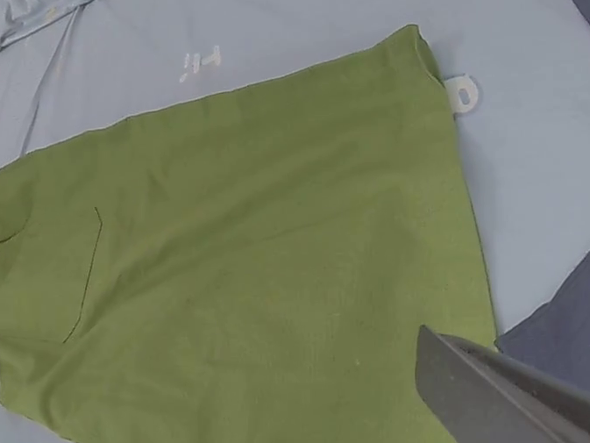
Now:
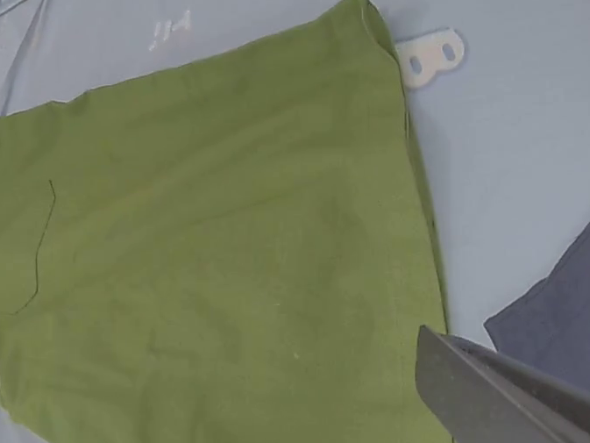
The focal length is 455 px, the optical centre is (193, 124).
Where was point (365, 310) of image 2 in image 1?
[387, 328]
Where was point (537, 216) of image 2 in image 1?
[541, 246]
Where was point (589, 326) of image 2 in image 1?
[585, 343]
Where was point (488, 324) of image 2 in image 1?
[497, 341]
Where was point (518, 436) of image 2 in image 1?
on the gripper
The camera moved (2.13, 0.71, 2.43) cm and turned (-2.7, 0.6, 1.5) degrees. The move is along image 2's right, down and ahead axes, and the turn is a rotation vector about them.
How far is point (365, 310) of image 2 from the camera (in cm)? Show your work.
In image 1: (387, 328)
Lens distortion: too large to triangulate
Estimated depth ~ 19.0 cm
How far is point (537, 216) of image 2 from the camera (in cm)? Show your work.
In image 1: (541, 246)
Lens distortion: too large to triangulate
Estimated depth ~ 16.8 cm
